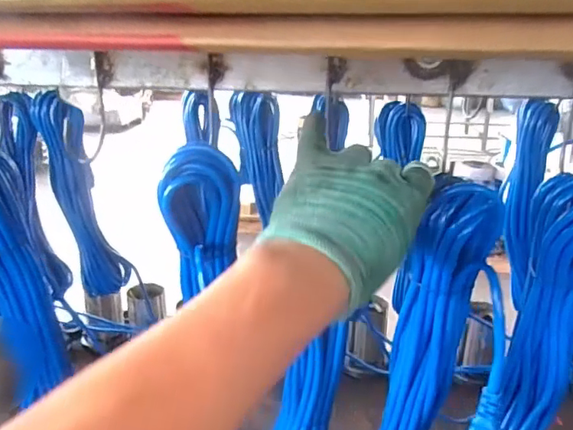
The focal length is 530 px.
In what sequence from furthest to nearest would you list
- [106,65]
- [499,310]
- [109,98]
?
[109,98]
[106,65]
[499,310]

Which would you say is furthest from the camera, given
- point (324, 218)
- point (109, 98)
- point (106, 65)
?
point (109, 98)

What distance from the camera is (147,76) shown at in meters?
0.456

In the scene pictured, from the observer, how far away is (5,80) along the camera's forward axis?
0.477 m

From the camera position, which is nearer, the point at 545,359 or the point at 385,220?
the point at 385,220

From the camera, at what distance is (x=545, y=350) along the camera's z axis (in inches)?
18.16

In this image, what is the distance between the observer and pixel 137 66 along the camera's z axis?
0.452 metres

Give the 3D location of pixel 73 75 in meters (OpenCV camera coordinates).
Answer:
(-0.188, -0.123, 0.464)

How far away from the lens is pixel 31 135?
2.831 feet

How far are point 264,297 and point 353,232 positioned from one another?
7.4 centimetres

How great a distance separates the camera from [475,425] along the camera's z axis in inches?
15.12

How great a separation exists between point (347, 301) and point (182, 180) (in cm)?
17.5

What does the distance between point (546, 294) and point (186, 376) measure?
33.3cm

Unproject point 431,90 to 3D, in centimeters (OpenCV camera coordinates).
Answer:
(11.9, -10.2, 43.2)

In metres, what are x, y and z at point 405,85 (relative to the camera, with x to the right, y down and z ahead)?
(0.098, -0.107, 0.434)

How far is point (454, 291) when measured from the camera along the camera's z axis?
1.399ft

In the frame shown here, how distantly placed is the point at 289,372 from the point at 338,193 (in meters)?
0.239

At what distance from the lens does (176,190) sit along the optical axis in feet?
1.344

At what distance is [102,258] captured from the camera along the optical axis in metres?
0.904

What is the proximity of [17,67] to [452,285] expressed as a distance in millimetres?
422

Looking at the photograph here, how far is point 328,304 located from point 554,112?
59.6 cm

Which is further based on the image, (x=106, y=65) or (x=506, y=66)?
(x=106, y=65)

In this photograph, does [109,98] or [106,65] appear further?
[109,98]
